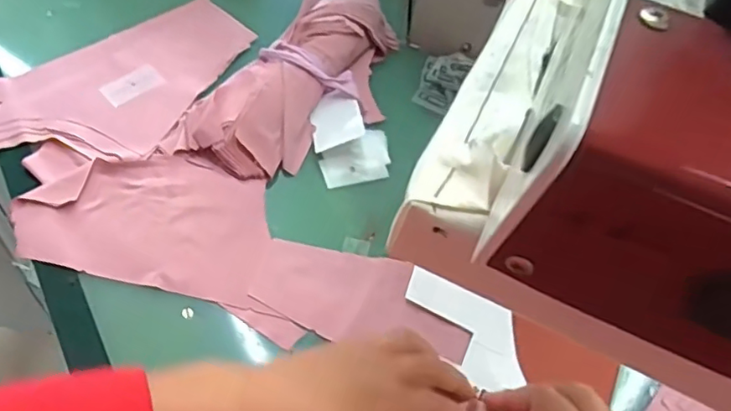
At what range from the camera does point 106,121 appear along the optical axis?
0.43m

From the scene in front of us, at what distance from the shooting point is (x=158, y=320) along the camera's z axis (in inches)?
14.16

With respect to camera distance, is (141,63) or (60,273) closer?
(60,273)

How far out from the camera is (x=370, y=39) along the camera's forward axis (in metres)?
0.52

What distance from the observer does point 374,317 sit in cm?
39.4

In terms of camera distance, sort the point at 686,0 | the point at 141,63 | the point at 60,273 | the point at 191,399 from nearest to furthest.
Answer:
the point at 686,0, the point at 191,399, the point at 60,273, the point at 141,63

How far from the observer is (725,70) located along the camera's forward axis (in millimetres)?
170

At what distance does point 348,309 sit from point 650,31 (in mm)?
263

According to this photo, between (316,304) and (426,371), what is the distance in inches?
3.44

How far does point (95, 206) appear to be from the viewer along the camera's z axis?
1.283ft

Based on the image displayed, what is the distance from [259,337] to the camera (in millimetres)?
365

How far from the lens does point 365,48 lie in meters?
0.51

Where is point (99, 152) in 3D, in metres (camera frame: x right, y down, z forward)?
(-0.200, -0.041, 0.410)

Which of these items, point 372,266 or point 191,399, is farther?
point 372,266

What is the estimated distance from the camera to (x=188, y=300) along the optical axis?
37.1 cm

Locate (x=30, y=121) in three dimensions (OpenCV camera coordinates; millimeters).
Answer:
(-259, -66, 415)

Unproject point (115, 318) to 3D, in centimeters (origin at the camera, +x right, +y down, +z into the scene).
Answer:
(-16.3, 7.3, 35.2)

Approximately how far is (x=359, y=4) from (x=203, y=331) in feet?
1.00

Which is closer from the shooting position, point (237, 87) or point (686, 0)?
point (686, 0)

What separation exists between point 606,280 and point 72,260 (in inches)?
12.82

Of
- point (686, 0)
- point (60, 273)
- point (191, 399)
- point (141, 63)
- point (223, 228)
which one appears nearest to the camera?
point (686, 0)

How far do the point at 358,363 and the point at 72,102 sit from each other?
312 millimetres

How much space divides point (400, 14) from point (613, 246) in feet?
1.64
